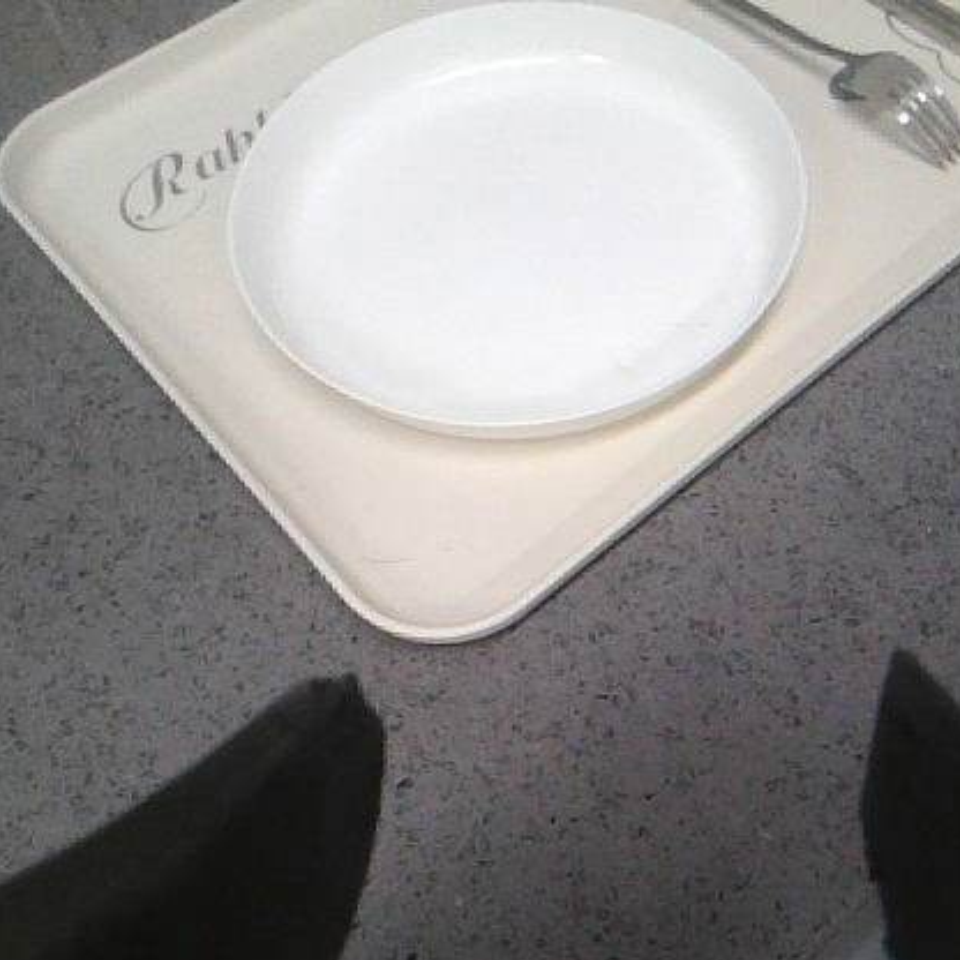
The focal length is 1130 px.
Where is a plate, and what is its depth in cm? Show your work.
Pixel: (515, 218)
Opposite edges: (229, 219), (804, 219)
Size in pixels = 804 - 229 = 575 px
True size: about 18.3 cm
Distance = focal length * true size / size in pixels = 1130 * 18.3 / 575 = 36.0 cm
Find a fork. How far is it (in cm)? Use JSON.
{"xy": [885, 79], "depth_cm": 40.9}
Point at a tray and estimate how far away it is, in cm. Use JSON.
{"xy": [444, 531], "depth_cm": 32.4}
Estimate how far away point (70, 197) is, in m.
0.397
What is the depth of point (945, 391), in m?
0.345
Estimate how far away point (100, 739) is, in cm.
29.9
